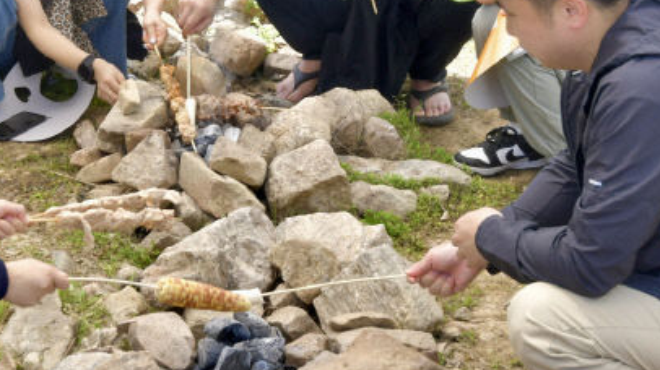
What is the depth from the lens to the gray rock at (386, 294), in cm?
311.7
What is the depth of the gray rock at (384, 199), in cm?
371.9
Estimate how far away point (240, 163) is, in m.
3.699
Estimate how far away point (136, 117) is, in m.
3.943
